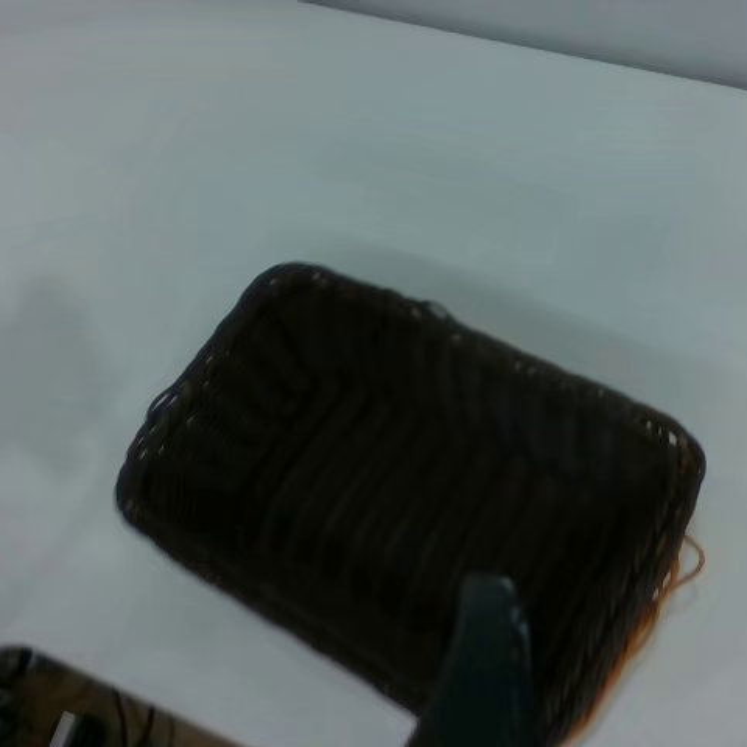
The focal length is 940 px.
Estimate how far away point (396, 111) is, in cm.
81.8
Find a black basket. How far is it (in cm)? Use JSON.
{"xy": [397, 498], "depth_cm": 65.1}
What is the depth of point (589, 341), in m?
0.70
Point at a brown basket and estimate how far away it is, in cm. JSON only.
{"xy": [618, 576], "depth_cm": 48.5}
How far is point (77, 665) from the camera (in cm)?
67.6
